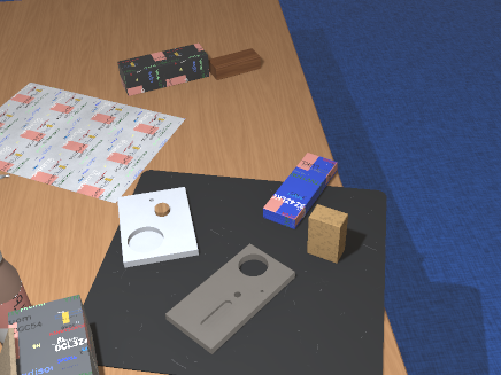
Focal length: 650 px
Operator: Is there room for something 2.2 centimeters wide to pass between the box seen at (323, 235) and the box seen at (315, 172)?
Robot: yes
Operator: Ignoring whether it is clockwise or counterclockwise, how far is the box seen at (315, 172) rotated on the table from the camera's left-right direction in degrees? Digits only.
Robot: 60
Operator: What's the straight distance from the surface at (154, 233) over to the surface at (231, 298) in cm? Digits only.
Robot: 15.5
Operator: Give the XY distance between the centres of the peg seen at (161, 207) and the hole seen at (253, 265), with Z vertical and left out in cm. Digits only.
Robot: 15.4
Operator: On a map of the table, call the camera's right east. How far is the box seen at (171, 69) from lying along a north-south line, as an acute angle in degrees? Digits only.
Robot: 68
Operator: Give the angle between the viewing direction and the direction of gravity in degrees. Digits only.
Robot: 48
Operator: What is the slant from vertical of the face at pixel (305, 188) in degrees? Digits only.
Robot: 90
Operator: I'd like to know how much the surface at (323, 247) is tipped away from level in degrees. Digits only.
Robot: 90
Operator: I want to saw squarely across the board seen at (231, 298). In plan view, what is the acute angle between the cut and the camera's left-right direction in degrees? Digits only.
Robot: 43
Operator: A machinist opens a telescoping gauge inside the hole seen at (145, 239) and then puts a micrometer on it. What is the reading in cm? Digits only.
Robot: 4.5
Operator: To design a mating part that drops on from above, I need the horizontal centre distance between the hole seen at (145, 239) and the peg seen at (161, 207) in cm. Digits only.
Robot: 5.3
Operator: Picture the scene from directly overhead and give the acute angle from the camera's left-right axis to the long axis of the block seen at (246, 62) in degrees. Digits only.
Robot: 25
